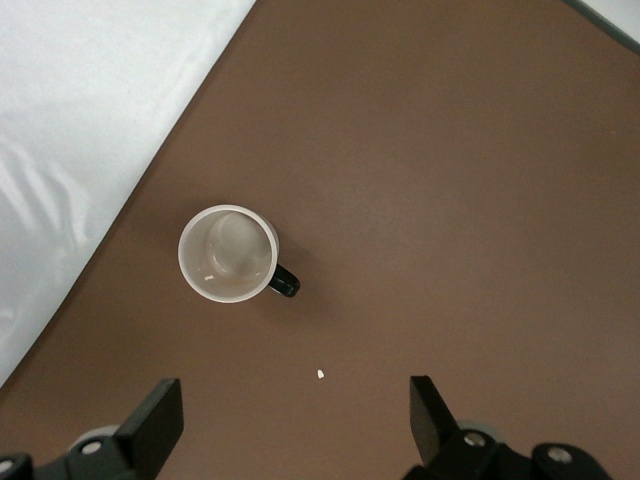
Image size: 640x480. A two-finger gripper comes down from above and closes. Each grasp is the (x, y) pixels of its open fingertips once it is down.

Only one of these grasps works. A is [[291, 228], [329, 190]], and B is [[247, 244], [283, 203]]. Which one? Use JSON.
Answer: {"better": "B", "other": "misses"}

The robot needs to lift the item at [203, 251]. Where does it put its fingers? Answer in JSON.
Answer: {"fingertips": [[210, 199], [222, 224]]}

